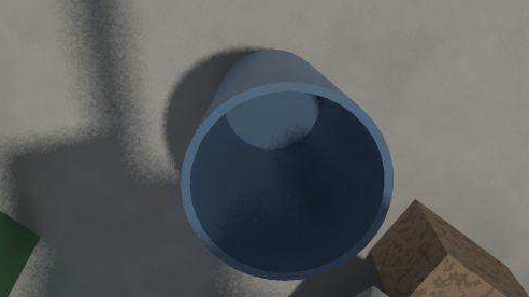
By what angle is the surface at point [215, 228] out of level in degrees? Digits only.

84

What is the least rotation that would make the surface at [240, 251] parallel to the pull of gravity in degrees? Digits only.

6

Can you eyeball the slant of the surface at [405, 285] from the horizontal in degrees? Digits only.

90

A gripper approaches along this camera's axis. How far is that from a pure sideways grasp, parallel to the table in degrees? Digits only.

70

